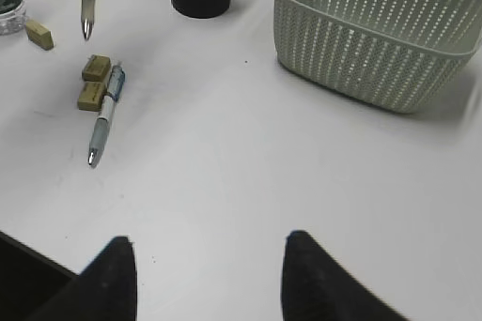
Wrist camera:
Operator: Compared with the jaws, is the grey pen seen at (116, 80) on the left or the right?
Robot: left
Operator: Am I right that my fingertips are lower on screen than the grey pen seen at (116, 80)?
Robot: Yes.
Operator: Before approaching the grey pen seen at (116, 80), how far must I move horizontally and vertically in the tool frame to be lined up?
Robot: You'd move 94mm left and 42mm down.
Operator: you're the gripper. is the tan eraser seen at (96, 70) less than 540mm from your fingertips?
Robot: yes
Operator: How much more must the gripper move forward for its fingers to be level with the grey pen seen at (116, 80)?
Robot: Around 390mm to go.
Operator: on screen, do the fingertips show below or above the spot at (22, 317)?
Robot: The fingertips appear above the spot at (22, 317) in the image.
